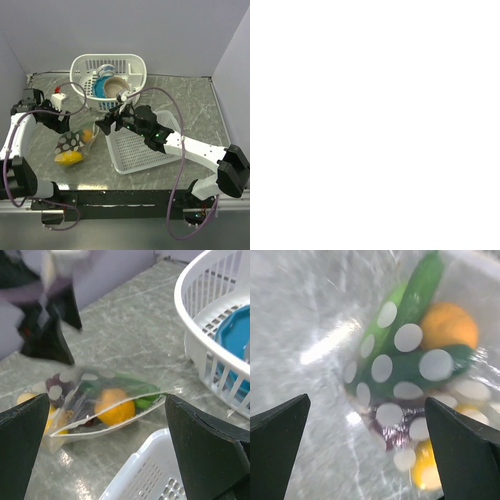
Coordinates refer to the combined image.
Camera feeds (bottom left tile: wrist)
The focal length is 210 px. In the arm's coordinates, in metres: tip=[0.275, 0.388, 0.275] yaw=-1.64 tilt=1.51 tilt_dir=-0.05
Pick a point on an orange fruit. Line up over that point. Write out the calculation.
Orange fruit: at (115, 406)
Where the gripper would land: (136, 455)
Error right in the image ≈ -0.034 m
Error up in the image ≈ 0.085 m
Image right, in the arm's axes = (cos(yaw), sin(yaw)) = (cos(-1.64), sin(-1.64)) = (-0.069, -0.998)
Image up, in the arm's axes = (-sin(yaw), cos(yaw)) = (0.998, -0.069)
Move = error right × image right + error up × image up = -0.034 × (-0.069, -0.998) + 0.085 × (0.998, -0.069) = (0.087, 0.028) m
Target = tip + move = (0.275, 0.388) + (0.087, 0.028) = (0.362, 0.416) m
Length of the move = √(0.087² + 0.028²) = 0.091 m
Lined up to begin with (within 0.02 m)? 0.091 ≥ 0.02, so no
